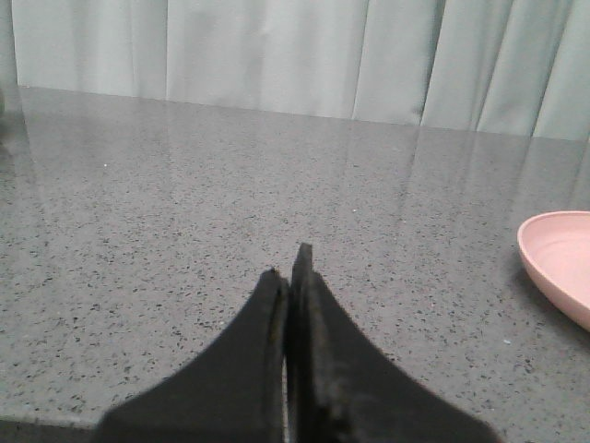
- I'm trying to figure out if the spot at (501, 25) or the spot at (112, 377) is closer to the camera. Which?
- the spot at (112, 377)
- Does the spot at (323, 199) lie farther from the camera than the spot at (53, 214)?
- yep
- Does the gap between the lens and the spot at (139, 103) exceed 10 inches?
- yep
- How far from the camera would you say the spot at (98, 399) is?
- 7.7 inches
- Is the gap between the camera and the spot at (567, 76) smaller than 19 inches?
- nope
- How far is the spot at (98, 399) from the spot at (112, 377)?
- 0.5 inches
